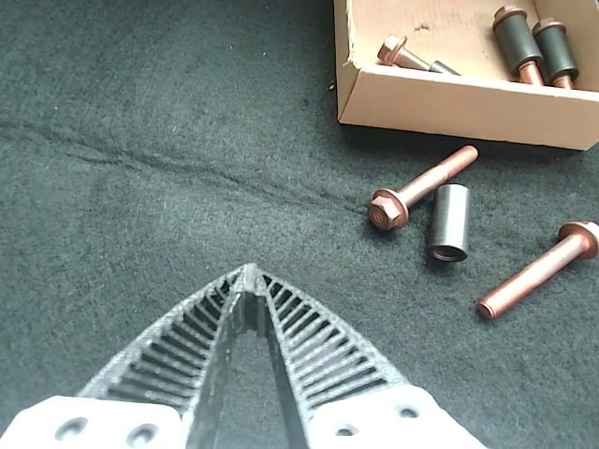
Q1. The surface at (154, 52) to the surface at (210, 149), how far? In inches, please. Roughly is fine. Say it as you would aloud.
A1. three inches

Q2. Depth estimate for the surface at (209, 184), please. In inches, please. Roughly is fine. Say it as you would aloud.
A2. eight inches

Q3. Determine whether the surface at (275, 340) is positioned farther from the camera than the surface at (154, 52).
A3. no

Q4. At what distance from the camera does the mat seen at (140, 139) appear? In inches, please. Roughly is fine. Say it as you would aloud.
A4. nine inches

